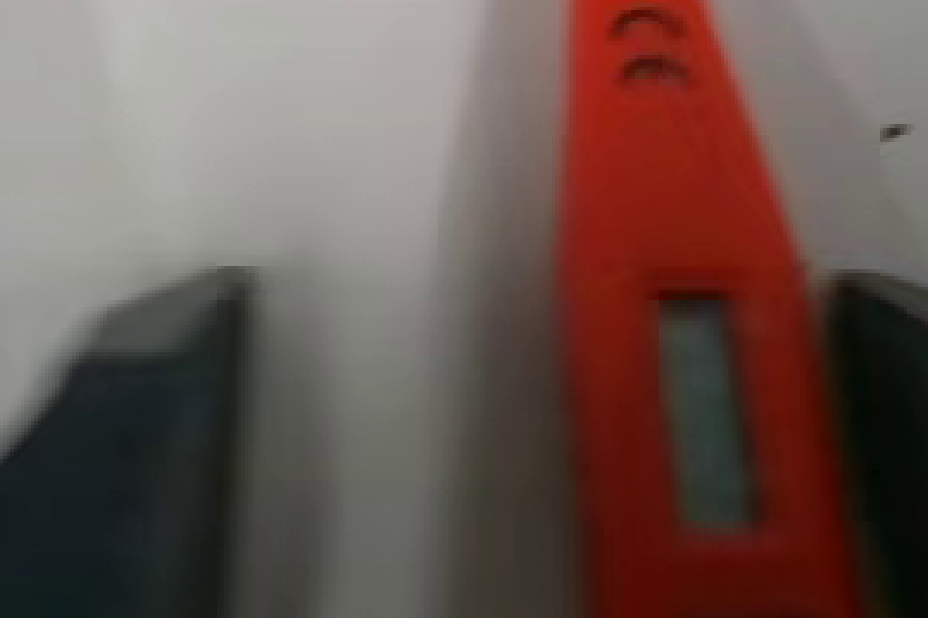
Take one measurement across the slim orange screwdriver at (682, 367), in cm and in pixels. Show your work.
Actual span ≈ 1.7 cm
Edges: (568, 388), (816, 344)
Span in pixels = √((816 − 568)² + (388 − 344)²) = 252 px
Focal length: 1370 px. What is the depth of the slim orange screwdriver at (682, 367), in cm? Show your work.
Depth = focal length × actual span ÷ span in pixels = 1370 × 1.7 ÷ 252 = 9.2 cm
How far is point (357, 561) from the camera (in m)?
0.096
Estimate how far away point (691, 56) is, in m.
0.100
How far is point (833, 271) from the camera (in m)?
0.103
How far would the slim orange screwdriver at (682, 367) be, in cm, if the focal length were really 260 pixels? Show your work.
Depth = focal length × actual span ÷ span in pixels = 260 × 1.7 ÷ 252 = 1.8 cm
